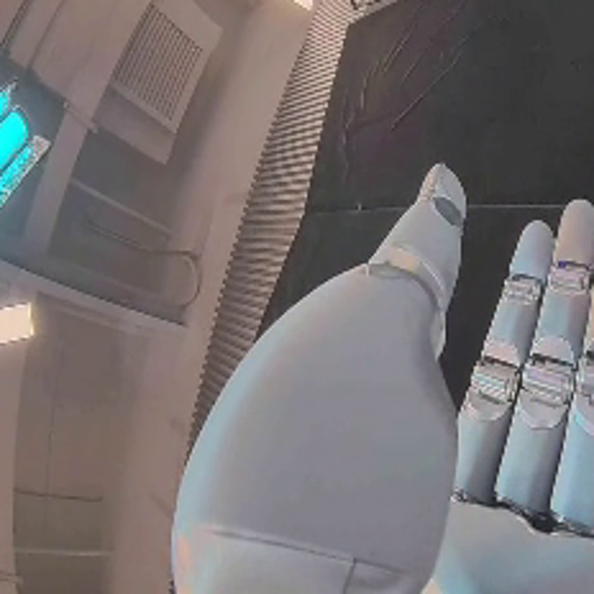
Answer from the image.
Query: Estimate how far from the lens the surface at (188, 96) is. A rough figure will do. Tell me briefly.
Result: Roughly 2.1m.
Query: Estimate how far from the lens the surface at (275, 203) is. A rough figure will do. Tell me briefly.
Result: Roughly 1.5m.
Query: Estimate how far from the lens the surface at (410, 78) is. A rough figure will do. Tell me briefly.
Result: Roughly 1.0m.
